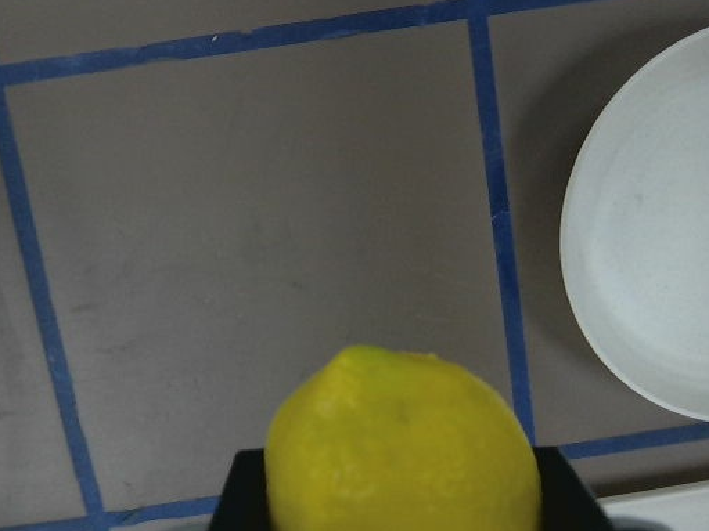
How far away does the spot at pixel (x=316, y=29) sit from the point where this was shot? -> around 12.1 inches
Compared with the spot at pixel (x=100, y=10), is the spot at pixel (x=450, y=459) closer to the camera? Yes or no? -> yes
Report the depth value at the spot at pixel (x=553, y=488). -> around 5.4 inches
